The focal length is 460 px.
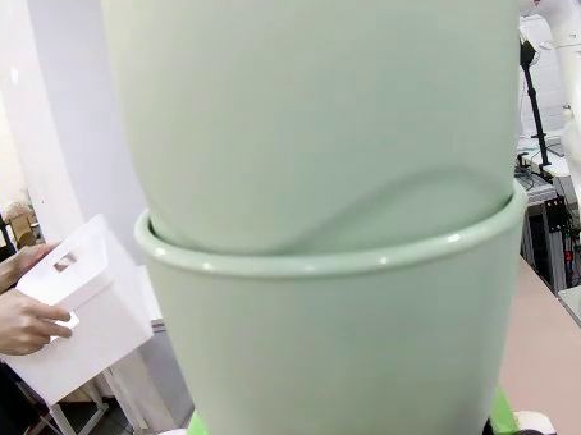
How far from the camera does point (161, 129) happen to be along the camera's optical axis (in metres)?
0.070

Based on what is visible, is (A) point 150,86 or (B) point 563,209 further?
(B) point 563,209

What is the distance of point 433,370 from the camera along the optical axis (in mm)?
76

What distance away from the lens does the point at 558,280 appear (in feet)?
6.415

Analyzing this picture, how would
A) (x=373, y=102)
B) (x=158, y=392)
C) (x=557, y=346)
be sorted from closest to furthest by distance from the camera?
(x=373, y=102) < (x=557, y=346) < (x=158, y=392)

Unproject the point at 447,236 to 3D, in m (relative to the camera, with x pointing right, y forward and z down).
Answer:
(0.024, 0.069, 0.003)

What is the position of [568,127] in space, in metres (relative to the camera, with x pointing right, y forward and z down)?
(0.527, 0.765, -0.184)

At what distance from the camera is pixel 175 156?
0.070m

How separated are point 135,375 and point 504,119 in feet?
7.859

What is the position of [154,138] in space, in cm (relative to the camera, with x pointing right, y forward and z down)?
(-2.2, 7.2, -1.3)

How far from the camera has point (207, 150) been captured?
6.7 centimetres

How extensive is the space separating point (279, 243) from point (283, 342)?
0.055ft

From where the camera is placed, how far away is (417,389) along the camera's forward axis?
7.7 centimetres

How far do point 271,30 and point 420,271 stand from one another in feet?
0.135

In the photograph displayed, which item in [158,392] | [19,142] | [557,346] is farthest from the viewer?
[158,392]

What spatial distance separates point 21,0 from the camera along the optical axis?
171.3 centimetres

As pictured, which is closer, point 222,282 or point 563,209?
point 222,282

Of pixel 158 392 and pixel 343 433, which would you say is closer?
pixel 343 433

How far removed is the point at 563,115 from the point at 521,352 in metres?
2.870

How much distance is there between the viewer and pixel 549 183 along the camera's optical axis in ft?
6.135

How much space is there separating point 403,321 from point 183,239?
0.127 ft

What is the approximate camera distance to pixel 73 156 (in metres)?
1.891

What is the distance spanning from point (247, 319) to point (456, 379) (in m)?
0.041
